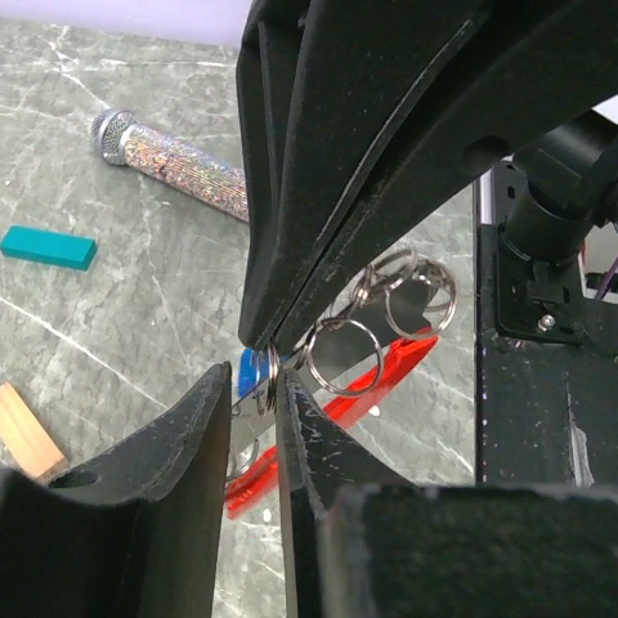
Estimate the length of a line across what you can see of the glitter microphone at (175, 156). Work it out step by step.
True size: about 3.9 cm
Edges: (164, 182), (182, 142)
Size in pixels = sqrt((182 - 164)^2 + (182 - 142)^2) = 44 px
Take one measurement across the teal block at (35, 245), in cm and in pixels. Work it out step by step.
True size: about 8.0 cm
Edges: (2, 239), (94, 256)
Size in pixels = sqrt((94 - 2)^2 + (256 - 239)^2) = 94 px
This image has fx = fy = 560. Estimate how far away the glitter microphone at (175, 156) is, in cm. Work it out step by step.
Distance = focal length * true size / size in pixels = 560 * 3.9 / 44 = 49.6 cm
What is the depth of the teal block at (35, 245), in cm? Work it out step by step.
Distance = focal length * true size / size in pixels = 560 * 8.0 / 94 = 47.7 cm
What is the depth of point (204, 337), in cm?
43.3
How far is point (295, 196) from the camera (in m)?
0.107
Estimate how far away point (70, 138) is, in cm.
55.6
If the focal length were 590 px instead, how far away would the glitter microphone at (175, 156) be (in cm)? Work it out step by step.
Distance = focal length * true size / size in pixels = 590 * 3.9 / 44 = 52.3 cm
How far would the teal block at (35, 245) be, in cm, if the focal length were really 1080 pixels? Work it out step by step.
Distance = focal length * true size / size in pixels = 1080 * 8.0 / 94 = 91.9 cm
